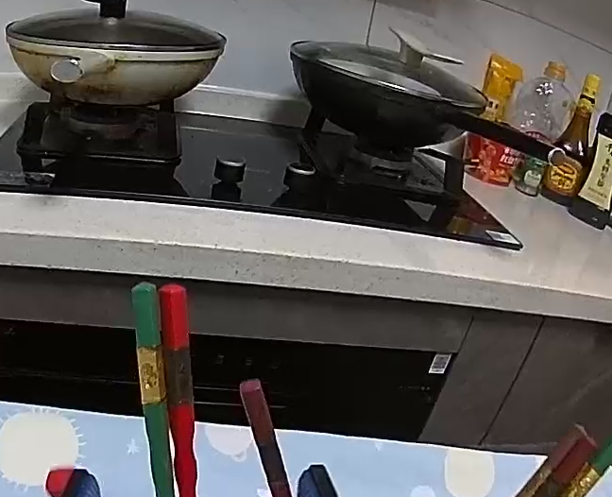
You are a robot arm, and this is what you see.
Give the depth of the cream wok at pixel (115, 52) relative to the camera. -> It's roughly 67 centimetres from the lens.
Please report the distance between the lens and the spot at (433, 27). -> It's about 114 centimetres away.
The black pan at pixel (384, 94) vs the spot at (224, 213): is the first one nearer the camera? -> no
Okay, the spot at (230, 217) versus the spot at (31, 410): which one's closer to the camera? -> the spot at (31, 410)
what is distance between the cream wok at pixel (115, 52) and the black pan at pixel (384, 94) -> I'd say 36 centimetres.
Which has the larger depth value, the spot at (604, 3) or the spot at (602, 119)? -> I'd go with the spot at (604, 3).
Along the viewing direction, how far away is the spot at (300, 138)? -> It's 103 centimetres away.
